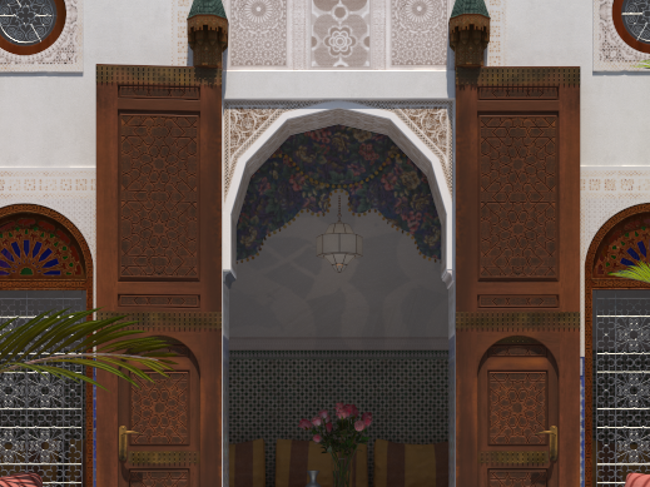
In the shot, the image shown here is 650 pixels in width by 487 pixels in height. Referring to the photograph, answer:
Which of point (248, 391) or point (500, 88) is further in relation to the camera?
point (248, 391)

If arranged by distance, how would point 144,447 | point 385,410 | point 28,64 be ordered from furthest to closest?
point 385,410 → point 28,64 → point 144,447

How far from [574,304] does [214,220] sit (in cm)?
170

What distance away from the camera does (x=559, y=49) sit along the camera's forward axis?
5357 mm

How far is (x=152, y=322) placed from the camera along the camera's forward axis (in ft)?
16.6

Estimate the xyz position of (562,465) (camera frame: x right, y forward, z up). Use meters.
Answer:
(1.10, 4.94, -1.01)

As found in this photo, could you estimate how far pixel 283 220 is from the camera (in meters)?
5.52

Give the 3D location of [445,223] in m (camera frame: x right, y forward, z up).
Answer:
(0.57, 5.28, 0.09)

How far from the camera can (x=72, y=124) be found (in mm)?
5331

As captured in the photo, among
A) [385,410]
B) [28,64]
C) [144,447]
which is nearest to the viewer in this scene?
[144,447]

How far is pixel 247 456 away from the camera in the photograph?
7.09 metres

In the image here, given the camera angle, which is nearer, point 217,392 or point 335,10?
point 217,392

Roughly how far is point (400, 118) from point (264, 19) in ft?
2.57

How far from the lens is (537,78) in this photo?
5.26 metres

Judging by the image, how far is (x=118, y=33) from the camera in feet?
17.7

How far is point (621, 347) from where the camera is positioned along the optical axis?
7.40 m

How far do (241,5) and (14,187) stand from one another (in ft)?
4.46

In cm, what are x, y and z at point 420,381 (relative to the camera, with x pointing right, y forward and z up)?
(65, 738, -93)

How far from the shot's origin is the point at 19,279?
5.20 metres

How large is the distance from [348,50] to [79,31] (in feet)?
4.15

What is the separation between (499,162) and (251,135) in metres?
1.16

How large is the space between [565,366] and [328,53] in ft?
6.00
